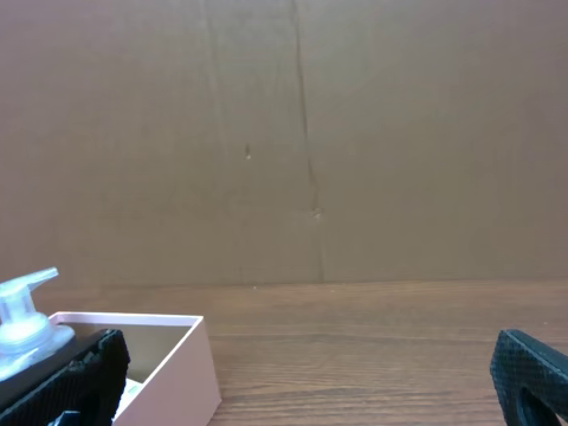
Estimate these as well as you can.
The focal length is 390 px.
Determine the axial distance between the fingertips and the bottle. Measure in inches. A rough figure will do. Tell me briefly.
Close to 8 in.
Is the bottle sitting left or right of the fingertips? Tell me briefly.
Left.
